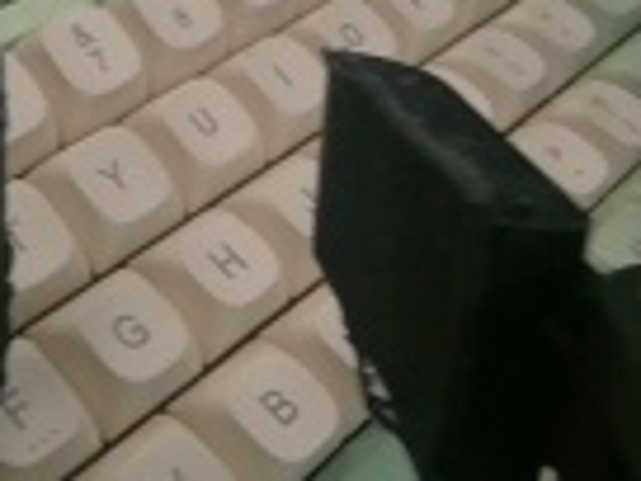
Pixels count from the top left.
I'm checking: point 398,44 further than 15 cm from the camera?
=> Yes
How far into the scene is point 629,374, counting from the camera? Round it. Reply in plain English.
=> The depth is 7 cm.
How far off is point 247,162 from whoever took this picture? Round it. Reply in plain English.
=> 16 cm.
